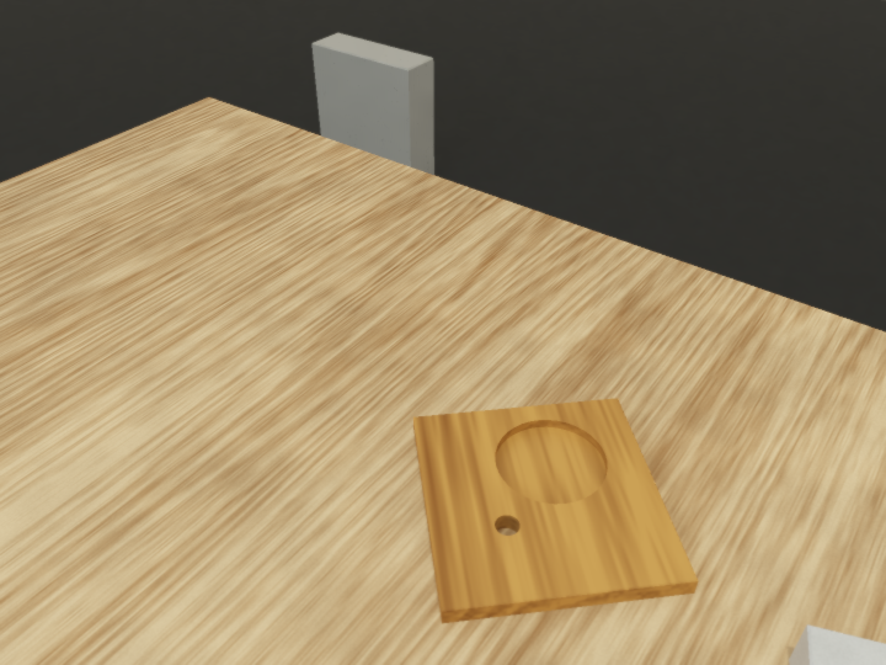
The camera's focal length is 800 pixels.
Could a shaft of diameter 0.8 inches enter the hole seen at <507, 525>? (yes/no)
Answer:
No
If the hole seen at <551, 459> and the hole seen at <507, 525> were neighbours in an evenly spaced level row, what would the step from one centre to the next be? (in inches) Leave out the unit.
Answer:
1.6
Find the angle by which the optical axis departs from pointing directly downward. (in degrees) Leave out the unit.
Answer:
51
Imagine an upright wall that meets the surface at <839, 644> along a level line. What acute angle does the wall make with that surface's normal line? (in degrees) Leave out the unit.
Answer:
0
